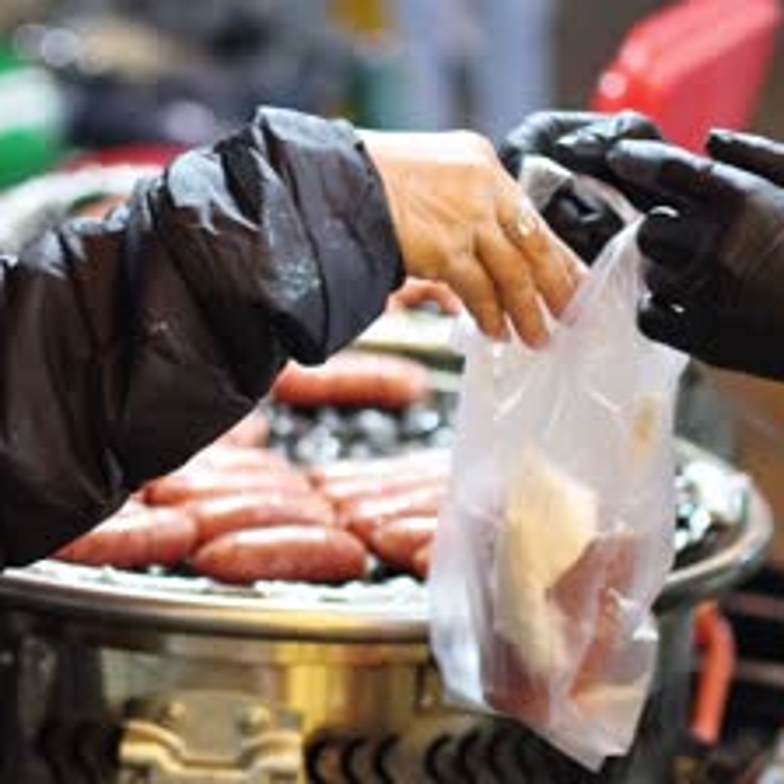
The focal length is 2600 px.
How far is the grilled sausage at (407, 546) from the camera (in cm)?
283.6
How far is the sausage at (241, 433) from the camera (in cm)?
323.2
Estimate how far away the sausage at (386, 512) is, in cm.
289.8
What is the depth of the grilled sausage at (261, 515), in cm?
287.5
